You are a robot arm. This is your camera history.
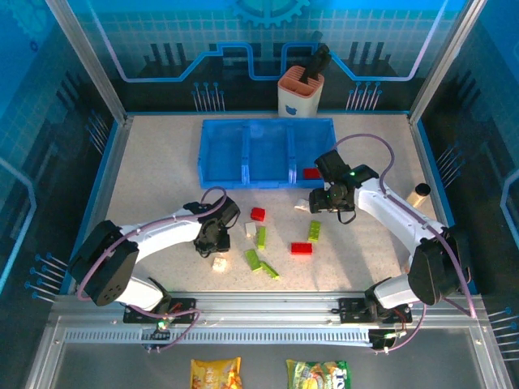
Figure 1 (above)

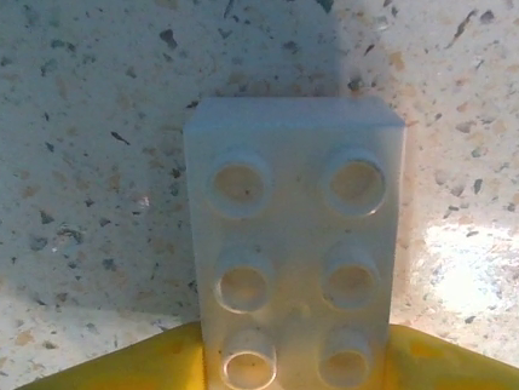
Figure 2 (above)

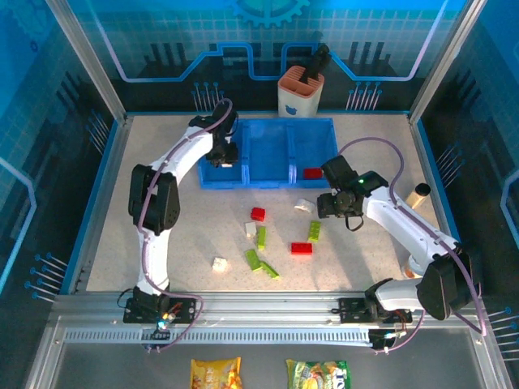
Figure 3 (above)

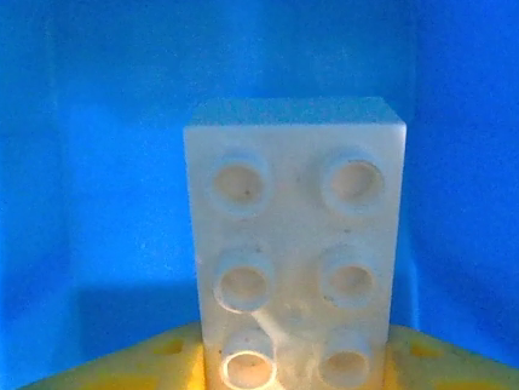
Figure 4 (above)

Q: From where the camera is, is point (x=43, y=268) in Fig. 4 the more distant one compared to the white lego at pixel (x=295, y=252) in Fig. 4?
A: Yes.
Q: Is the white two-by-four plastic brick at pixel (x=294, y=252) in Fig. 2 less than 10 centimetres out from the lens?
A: Yes.
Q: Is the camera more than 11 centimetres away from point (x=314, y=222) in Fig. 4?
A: No.
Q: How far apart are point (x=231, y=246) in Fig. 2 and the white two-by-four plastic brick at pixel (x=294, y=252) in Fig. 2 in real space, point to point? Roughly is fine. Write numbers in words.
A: One centimetre.
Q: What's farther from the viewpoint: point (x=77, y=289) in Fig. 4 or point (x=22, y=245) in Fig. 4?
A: Point (x=77, y=289) in Fig. 4.
